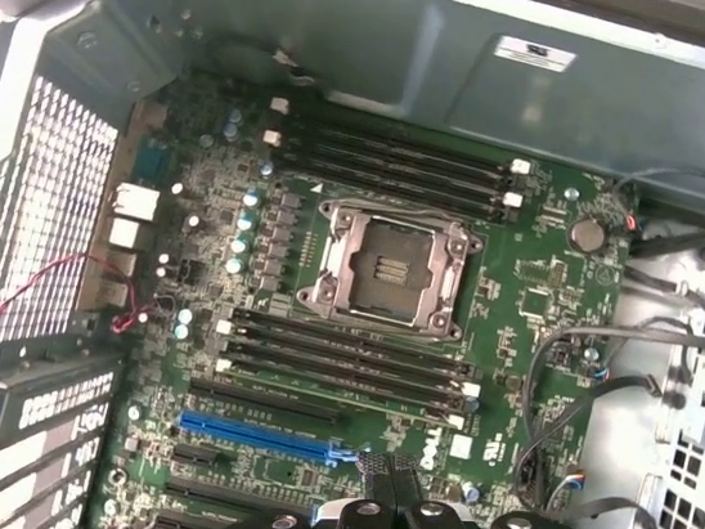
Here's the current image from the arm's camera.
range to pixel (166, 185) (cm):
31.6
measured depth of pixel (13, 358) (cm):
23.0
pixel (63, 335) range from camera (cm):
27.3
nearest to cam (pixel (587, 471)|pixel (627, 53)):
pixel (627, 53)
